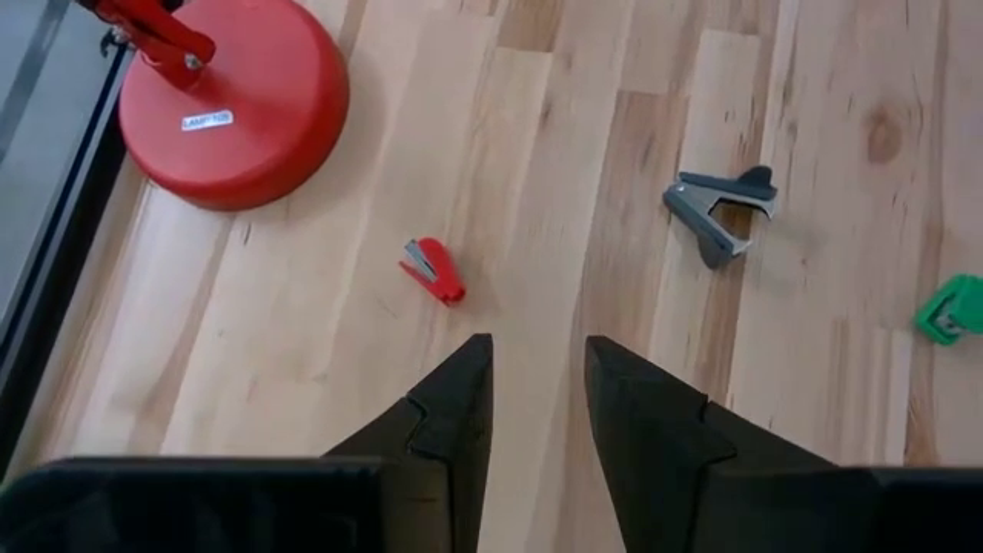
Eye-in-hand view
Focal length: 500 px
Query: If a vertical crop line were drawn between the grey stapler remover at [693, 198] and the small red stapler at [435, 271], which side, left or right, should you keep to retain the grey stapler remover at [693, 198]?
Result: right
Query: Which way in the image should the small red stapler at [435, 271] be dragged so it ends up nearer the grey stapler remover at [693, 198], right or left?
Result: right
